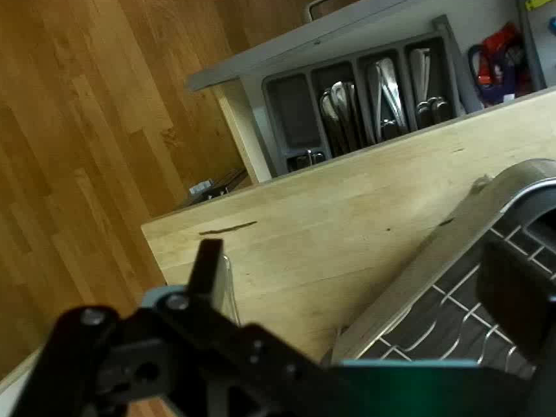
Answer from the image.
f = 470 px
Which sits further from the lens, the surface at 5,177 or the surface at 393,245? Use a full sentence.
Of the surface at 393,245 and the surface at 5,177, the one sitting further away is the surface at 5,177.
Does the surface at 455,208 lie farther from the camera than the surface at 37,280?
No.
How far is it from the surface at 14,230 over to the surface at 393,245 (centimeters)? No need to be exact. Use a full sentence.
The vector from the surface at 14,230 to the surface at 393,245 has a length of 193 centimeters.
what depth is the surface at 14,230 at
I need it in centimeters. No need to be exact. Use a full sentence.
The distance between the lens and the surface at 14,230 is 202 centimeters.
